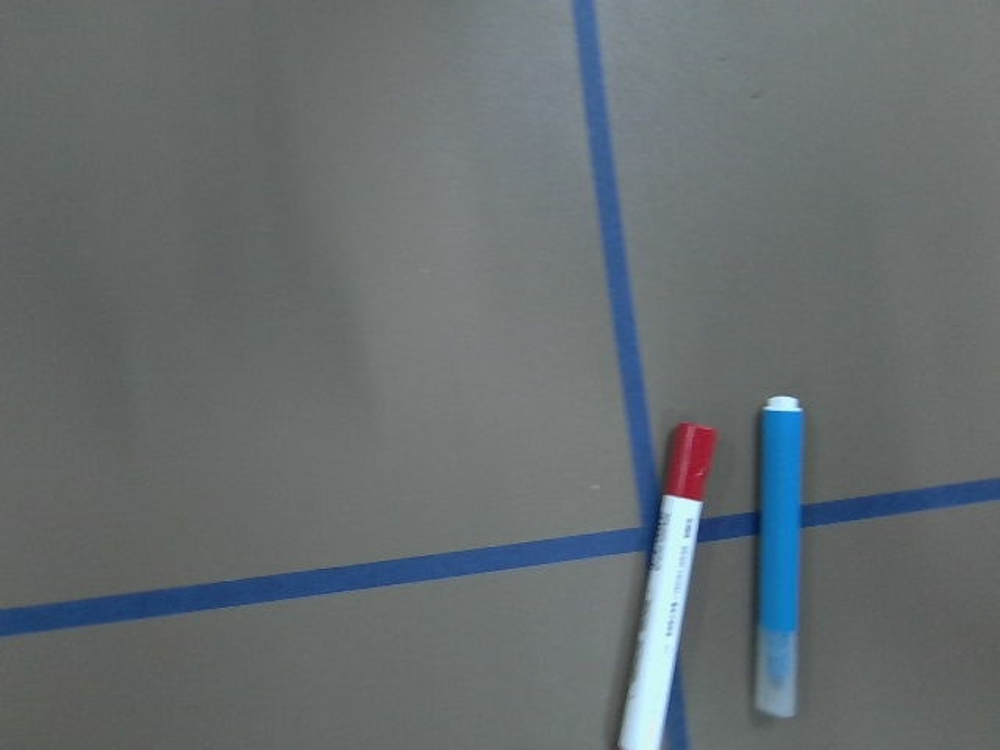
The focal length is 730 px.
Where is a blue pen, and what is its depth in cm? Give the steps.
Pixel: (783, 421)
Edges: (775, 716), (783, 396)
Span in pixels = sqrt((783 - 775)^2 + (716 - 396)^2) = 320 px
Actual span: about 13.4 cm
Depth = focal length * actual span / span in pixels = 730 * 13.4 / 320 = 30.6 cm
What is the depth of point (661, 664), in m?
0.29
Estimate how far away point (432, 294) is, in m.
0.29
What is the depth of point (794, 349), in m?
0.32
